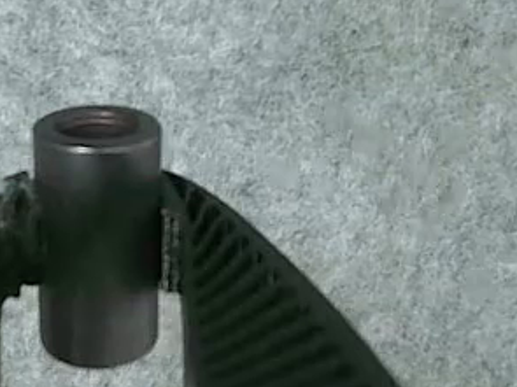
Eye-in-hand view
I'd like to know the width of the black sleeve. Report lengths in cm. 1.8 cm.
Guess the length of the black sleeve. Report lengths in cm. 4.4 cm.
